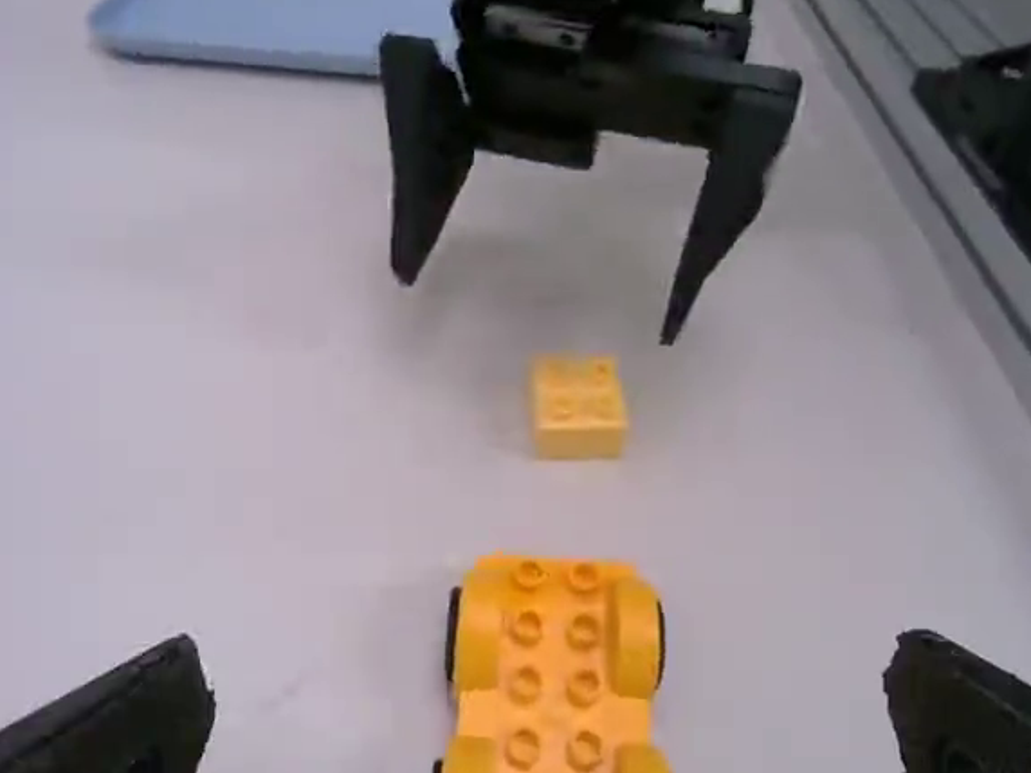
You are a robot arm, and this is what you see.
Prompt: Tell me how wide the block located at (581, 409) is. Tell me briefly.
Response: To grasp the block located at (581, 409), the gripper must open about 0.036m.

